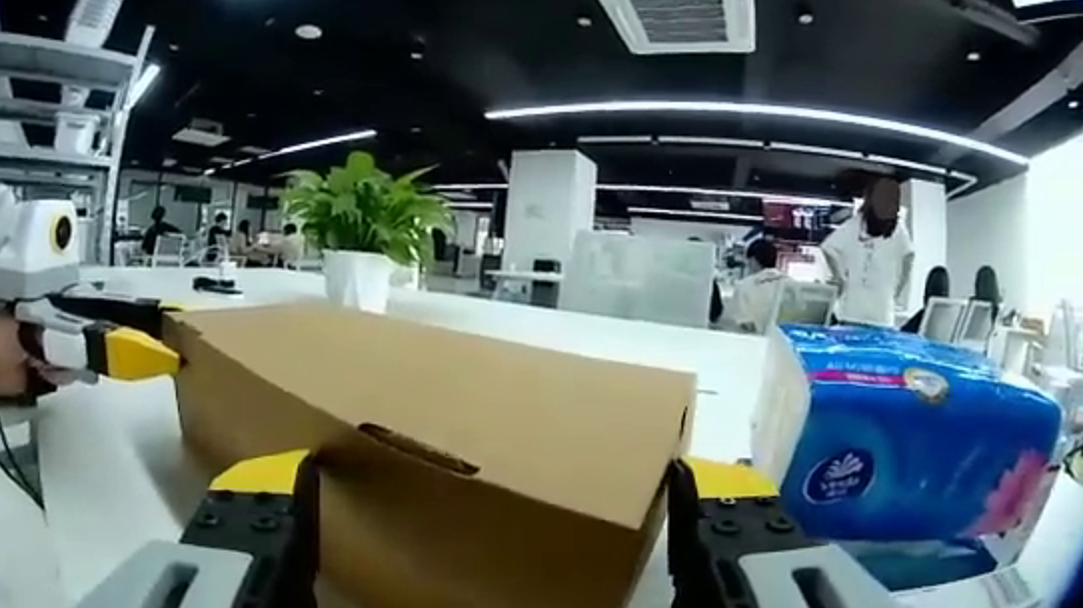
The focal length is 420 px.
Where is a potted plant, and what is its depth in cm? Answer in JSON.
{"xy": [368, 219], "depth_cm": 81.3}
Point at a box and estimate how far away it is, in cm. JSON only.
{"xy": [492, 469], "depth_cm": 9.3}
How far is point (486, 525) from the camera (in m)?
0.09
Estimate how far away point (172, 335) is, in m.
0.21
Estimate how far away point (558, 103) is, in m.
4.15
